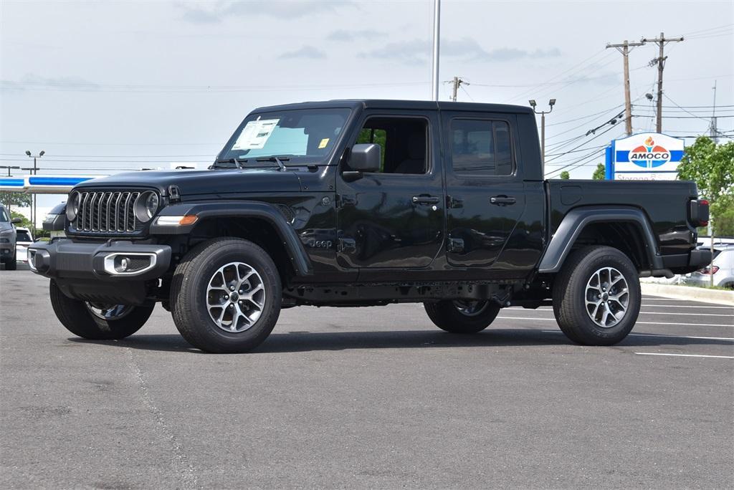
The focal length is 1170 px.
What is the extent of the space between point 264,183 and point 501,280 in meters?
2.50

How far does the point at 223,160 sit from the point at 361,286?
1.68m

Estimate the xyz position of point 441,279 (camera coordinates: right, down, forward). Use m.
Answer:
(0.64, 0.30, 10.04)

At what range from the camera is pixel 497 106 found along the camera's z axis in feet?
34.7

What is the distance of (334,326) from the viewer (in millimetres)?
12414

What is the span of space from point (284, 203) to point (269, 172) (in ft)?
0.99

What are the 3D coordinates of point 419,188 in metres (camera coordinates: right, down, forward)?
(0.44, -0.48, 9.84)

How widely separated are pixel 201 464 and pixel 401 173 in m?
5.31

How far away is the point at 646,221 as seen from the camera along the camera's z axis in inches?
429

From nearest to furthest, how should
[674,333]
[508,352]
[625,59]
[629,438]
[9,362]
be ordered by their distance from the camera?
[629,438] < [9,362] < [508,352] < [674,333] < [625,59]

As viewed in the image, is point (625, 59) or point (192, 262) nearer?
point (192, 262)

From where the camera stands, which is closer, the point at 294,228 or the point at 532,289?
the point at 294,228

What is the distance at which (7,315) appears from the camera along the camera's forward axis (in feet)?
42.3

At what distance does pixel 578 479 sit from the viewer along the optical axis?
5.08 m

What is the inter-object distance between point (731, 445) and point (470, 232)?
431 centimetres

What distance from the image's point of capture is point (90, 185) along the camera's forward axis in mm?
9375

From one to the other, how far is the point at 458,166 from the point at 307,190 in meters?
1.55

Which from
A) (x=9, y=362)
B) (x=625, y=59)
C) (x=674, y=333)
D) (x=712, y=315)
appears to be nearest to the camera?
(x=9, y=362)

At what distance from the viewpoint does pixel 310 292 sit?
31.8 ft

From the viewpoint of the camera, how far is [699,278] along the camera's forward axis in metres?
25.2

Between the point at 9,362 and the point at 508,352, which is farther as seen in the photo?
the point at 508,352

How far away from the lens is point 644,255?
36.4ft

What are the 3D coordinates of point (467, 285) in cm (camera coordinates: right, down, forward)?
(89, 36, 1030)
